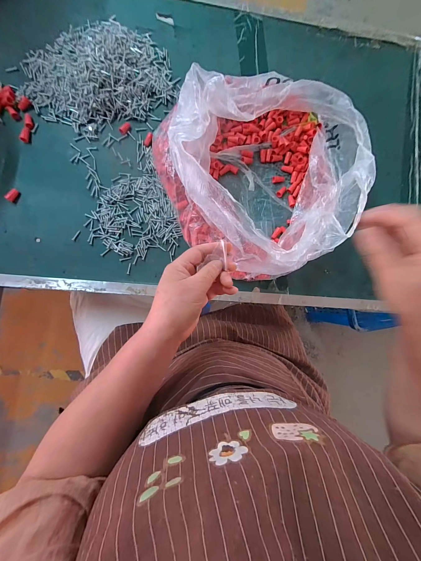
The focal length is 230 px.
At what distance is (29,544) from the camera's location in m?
0.176

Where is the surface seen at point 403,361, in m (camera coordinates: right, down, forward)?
(0.228, 0.096, 0.275)

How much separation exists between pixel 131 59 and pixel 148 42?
0.064 meters

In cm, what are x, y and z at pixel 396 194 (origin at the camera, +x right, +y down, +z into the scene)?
(38.9, -18.0, 48.6)

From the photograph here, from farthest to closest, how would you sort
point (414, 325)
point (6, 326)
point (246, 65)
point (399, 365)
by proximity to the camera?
1. point (6, 326)
2. point (246, 65)
3. point (399, 365)
4. point (414, 325)

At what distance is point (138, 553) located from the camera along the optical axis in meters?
0.141

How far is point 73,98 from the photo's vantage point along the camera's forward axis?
16.11 inches

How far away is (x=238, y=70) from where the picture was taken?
1.543ft

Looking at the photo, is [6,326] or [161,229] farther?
[6,326]

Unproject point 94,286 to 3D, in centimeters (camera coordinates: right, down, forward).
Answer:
(-20.5, 1.1, 41.1)

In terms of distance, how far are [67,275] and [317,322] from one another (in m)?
1.149

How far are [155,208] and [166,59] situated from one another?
29.7 centimetres

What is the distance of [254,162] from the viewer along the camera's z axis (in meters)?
0.458

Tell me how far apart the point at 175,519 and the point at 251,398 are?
0.424 ft

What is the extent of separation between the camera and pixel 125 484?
0.615ft

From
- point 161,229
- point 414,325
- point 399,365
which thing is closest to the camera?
point 414,325

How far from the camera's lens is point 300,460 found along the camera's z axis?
0.168 meters

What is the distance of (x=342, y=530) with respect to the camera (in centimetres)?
14.1

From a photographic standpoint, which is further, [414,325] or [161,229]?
[161,229]

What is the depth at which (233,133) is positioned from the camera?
44.8 cm

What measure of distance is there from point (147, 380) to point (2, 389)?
123.8cm

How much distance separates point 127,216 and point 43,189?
0.152m
